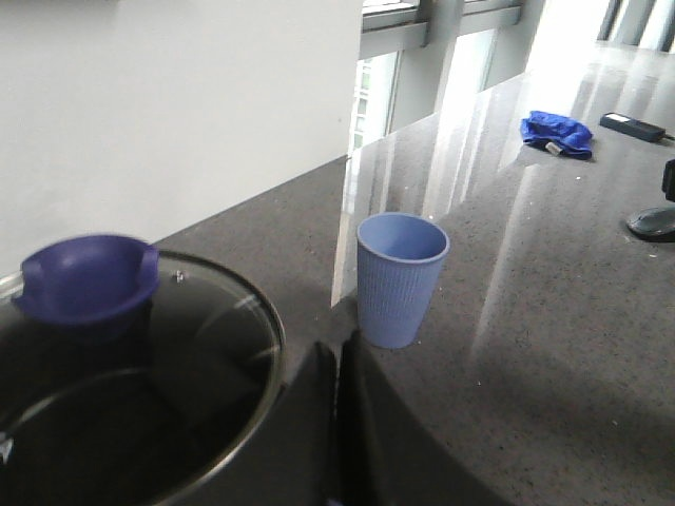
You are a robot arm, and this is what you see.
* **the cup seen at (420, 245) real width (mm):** 70
